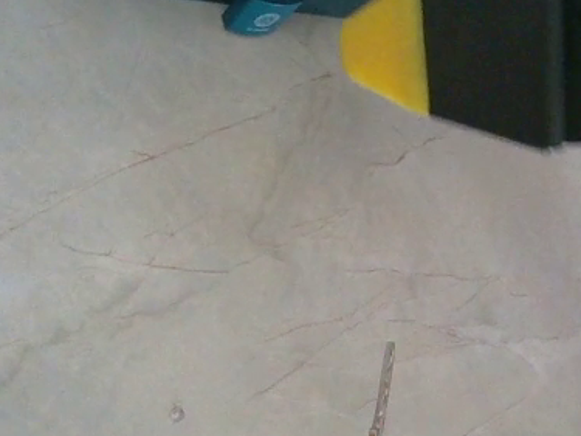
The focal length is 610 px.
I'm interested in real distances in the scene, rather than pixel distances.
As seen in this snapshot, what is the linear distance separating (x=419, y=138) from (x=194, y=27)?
0.123 m

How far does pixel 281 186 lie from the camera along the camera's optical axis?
26.1 cm

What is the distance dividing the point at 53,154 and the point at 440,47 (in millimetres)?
134

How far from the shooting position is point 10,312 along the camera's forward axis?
19.9 cm

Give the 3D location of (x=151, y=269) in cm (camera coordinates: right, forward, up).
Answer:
(-5.0, 22.5, -1.9)

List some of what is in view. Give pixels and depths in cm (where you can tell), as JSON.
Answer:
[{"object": "padlock", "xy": [262, 5], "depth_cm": 24.3}, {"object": "key", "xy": [378, 408]}]

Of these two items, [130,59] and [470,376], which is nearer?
[130,59]

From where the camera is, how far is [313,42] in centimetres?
28.3

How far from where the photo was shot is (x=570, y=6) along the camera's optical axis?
0.144 metres

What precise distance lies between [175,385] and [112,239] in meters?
0.057

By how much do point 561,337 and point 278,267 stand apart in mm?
198

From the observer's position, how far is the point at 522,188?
34.9 centimetres

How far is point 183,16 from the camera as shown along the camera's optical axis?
251 millimetres

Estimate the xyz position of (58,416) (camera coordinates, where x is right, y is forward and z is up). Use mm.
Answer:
(-75, 200, -64)

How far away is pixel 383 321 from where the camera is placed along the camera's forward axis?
277mm

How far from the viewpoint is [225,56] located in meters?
0.257

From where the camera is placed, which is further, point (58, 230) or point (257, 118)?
point (257, 118)

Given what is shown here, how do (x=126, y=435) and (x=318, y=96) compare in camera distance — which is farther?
(x=318, y=96)
